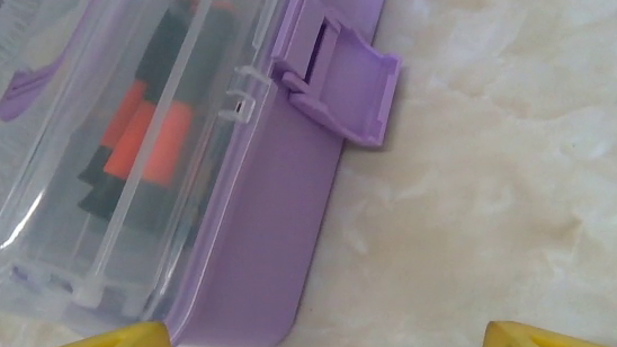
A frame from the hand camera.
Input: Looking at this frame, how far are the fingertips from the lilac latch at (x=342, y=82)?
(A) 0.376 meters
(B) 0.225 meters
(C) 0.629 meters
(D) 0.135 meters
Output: D
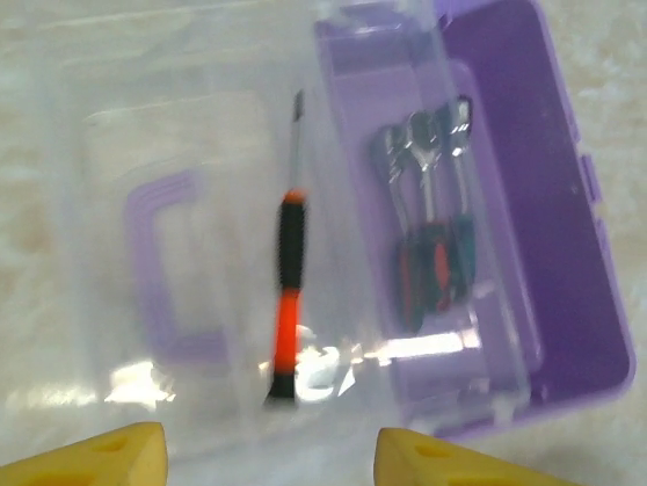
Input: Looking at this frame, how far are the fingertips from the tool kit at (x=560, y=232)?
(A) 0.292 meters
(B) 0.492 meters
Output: A
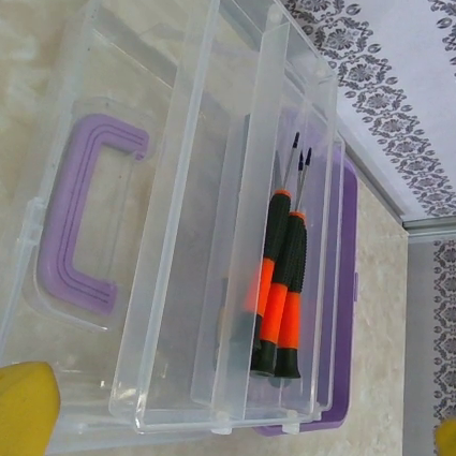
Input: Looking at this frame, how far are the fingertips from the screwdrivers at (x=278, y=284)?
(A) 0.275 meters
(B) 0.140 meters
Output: B
